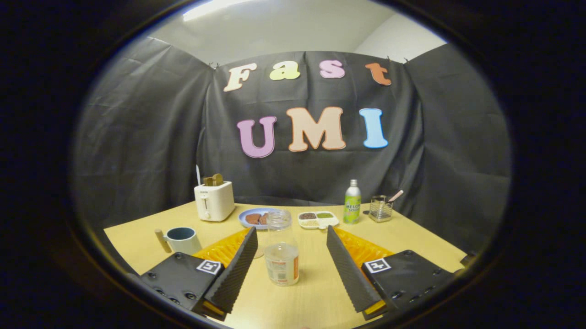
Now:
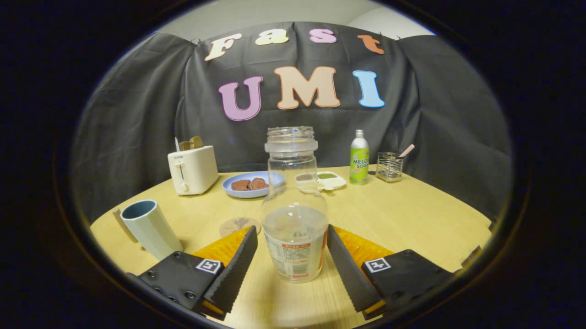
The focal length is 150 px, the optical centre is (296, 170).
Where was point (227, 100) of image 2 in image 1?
[244, 137]
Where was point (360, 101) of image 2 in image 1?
[365, 142]
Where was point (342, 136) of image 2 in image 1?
[345, 177]
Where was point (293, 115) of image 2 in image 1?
[302, 156]
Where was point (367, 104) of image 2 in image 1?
[371, 145]
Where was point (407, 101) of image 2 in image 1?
[410, 137]
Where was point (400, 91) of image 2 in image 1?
[405, 126]
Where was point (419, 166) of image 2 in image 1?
[419, 201]
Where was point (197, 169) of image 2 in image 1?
[218, 203]
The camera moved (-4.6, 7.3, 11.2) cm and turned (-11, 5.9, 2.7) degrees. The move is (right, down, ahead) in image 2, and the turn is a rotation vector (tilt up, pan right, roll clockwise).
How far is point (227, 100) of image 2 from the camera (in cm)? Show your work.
Same point in image 1: (244, 137)
Lens distortion: too large to triangulate
Depth ≈ 78.8 cm
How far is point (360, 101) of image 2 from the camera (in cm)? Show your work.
Same point in image 1: (365, 142)
Lens distortion: too large to triangulate
Depth ≈ 71.8 cm
